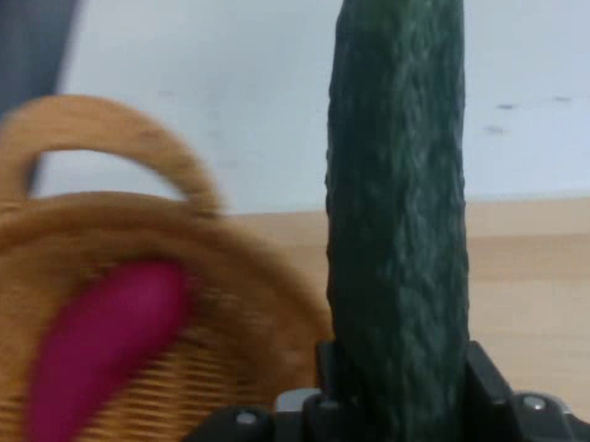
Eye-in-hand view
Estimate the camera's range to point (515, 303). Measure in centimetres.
35.9 centimetres
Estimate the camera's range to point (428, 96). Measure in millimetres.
153 millimetres
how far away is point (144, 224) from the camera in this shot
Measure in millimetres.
342 millimetres
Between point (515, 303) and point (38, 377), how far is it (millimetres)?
229 millimetres
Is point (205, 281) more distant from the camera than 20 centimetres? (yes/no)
yes
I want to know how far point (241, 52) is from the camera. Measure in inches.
17.2 inches
